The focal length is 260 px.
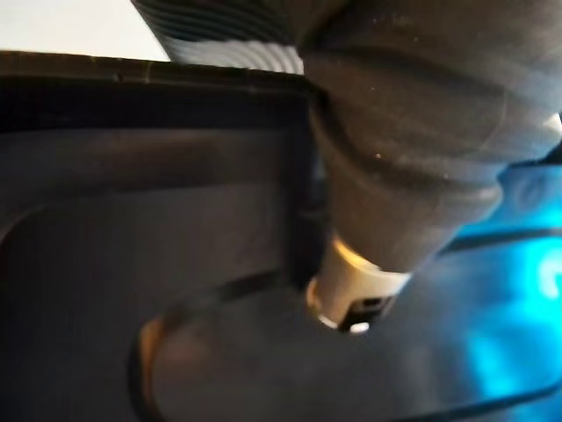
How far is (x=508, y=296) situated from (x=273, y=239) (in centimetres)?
12.4

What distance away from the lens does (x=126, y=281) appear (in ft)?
0.31

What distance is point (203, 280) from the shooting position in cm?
10.1

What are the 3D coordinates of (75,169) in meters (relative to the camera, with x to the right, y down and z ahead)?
(-0.068, -0.016, 0.085)

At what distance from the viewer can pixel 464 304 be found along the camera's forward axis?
0.425 feet

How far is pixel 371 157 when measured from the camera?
58 mm

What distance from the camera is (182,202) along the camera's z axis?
9.4cm

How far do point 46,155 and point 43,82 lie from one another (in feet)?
0.07

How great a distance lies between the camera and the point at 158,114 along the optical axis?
84mm

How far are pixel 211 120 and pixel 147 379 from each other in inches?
3.96

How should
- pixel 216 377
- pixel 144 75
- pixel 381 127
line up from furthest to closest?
pixel 216 377, pixel 144 75, pixel 381 127

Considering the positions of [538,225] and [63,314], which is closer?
[63,314]

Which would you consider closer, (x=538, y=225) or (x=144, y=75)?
(x=144, y=75)

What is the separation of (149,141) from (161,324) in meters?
0.07

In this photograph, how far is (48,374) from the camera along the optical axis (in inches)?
3.76

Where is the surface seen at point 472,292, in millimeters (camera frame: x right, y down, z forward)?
(89, 35, 129)

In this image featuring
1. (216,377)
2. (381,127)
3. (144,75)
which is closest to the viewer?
(381,127)

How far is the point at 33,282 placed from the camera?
89 mm

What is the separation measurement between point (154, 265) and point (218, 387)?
58mm

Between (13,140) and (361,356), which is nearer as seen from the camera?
(13,140)

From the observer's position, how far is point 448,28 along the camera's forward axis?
41 mm

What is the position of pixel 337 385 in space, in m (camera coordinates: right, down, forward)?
(0.023, 0.077, 0.124)

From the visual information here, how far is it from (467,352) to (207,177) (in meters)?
0.15
